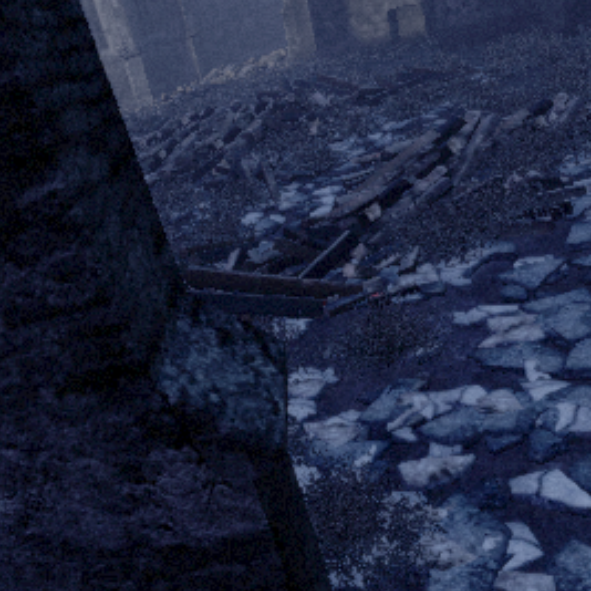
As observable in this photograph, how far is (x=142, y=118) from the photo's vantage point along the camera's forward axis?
25.6 m

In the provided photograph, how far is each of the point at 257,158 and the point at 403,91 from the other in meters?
4.02

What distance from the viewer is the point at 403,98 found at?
15.5 metres

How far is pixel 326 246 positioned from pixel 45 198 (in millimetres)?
7517

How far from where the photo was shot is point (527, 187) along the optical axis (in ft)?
29.0

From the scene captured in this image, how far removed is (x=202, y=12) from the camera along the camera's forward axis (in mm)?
34358

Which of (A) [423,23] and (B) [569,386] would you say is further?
(A) [423,23]

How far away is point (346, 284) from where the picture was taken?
25.7 feet

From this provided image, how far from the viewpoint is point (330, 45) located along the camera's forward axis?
27.4 m

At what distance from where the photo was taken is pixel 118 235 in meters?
1.72

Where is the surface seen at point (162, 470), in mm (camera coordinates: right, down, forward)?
(-346, 455, 1760)

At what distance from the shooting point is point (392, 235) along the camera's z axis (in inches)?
352

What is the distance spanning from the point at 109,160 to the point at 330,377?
474 centimetres

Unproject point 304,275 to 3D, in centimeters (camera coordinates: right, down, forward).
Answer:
(5, -18, 802)

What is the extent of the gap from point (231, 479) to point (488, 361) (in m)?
4.58

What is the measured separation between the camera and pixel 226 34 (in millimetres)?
35205

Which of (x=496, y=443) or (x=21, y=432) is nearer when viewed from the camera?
(x=21, y=432)

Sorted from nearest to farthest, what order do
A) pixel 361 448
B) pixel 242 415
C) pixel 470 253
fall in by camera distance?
pixel 242 415
pixel 361 448
pixel 470 253

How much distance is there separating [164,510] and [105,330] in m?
0.53

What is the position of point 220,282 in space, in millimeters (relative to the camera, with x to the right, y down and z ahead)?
(-884, -120, 7977)

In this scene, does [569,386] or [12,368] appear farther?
[569,386]

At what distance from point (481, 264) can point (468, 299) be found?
84 centimetres

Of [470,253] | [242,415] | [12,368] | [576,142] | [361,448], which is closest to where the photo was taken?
[12,368]
